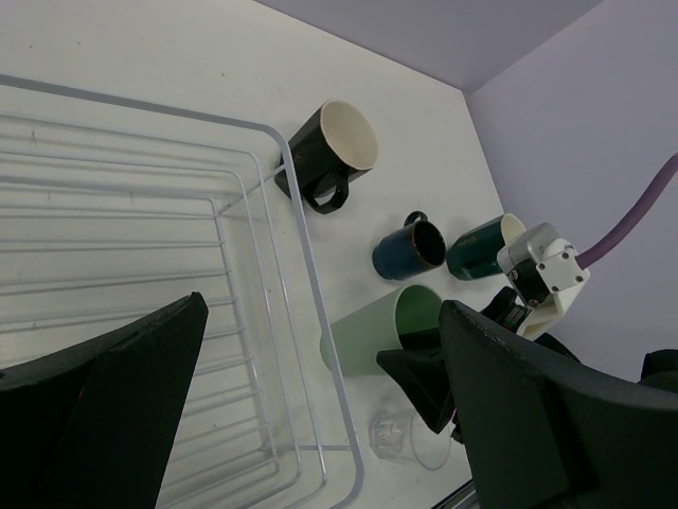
Does the navy mug located at (410, 251) measure narrower than 10 centimeters?
Yes.
Would the dark green mug located at (471, 255) need to be nudged right or left to be horizontally centred in the image?
left
Which horizontal direction does the black mug located at (335, 147) take toward the dark green mug located at (471, 255) in this image, right or left?
right
Looking from the navy mug located at (410, 251) in the image, is the black mug located at (335, 147) up or down?
up
camera frame: the location of the mint green tumbler located at (371, 331) relative to the dark green mug located at (471, 255), as left/right, up/down, forward/back distances? Measure in centimeters.
left: 17.0 / down: 7.2 / back: 23.4
